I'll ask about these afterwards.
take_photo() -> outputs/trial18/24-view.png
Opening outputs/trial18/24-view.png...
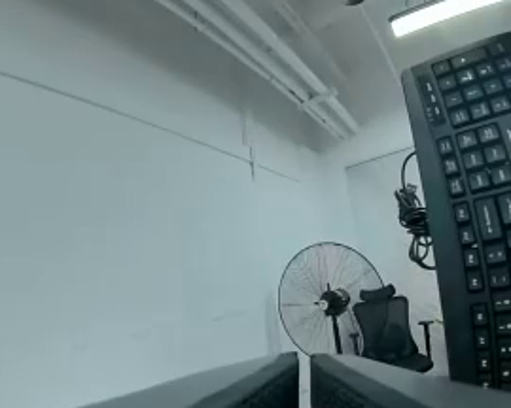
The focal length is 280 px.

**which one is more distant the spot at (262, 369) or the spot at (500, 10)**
spot at (500, 10)

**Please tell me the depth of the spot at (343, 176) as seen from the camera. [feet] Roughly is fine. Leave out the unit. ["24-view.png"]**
9

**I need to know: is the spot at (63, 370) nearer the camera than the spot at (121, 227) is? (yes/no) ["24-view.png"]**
Yes

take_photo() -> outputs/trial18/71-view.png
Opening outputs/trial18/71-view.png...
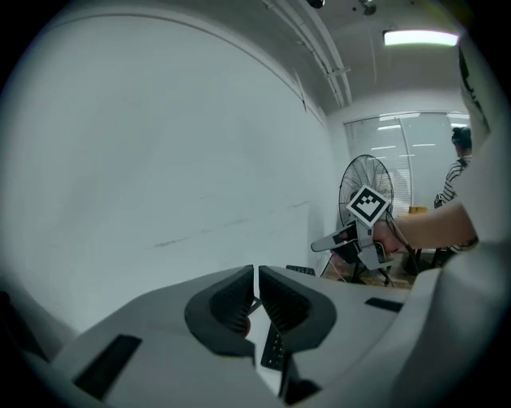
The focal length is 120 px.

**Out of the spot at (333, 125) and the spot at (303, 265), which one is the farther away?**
spot at (333, 125)

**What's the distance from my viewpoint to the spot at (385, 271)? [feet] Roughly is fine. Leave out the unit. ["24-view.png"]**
8

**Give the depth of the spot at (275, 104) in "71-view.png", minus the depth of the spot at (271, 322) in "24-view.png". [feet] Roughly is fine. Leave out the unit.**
-4

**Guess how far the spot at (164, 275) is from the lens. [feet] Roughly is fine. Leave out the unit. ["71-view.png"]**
1

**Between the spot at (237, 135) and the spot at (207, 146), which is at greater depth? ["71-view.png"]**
spot at (237, 135)

